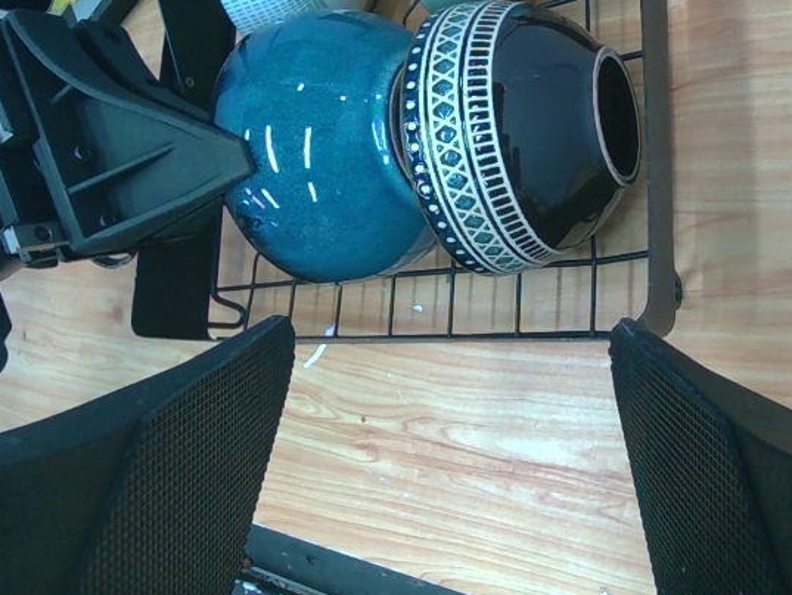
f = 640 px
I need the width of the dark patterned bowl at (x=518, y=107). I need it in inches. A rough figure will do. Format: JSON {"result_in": 3}
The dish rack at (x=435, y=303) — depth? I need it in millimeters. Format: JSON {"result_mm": 342}
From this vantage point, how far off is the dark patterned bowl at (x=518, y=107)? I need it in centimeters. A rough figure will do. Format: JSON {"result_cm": 21}
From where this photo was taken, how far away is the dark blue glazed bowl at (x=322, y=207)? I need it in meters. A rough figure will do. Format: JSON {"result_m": 0.23}
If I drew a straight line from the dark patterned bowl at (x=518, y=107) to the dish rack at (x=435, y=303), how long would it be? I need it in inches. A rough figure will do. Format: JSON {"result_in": 6}
